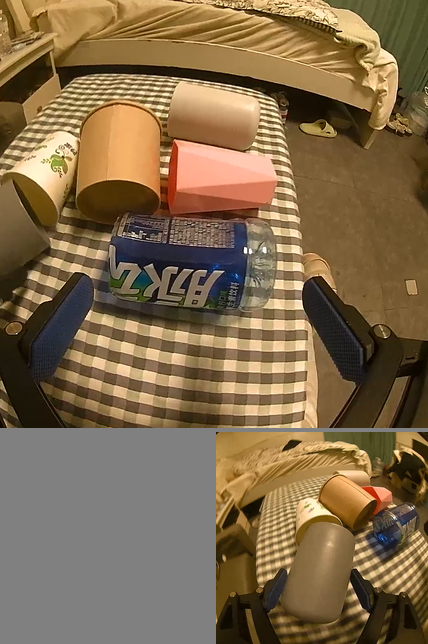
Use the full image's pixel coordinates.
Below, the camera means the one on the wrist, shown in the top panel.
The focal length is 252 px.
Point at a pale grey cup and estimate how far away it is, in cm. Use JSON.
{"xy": [211, 115], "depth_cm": 26.5}
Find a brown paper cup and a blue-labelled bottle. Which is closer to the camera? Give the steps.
Brown paper cup: at (118, 162), depth ≈ 18.2 cm
Blue-labelled bottle: at (191, 264), depth ≈ 14.8 cm
Depths: 14.8 < 18.2
Answer: blue-labelled bottle
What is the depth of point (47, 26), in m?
0.880
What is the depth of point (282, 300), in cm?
20.1
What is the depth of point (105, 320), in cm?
17.7
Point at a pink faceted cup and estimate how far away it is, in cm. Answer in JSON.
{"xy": [220, 179], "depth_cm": 20.9}
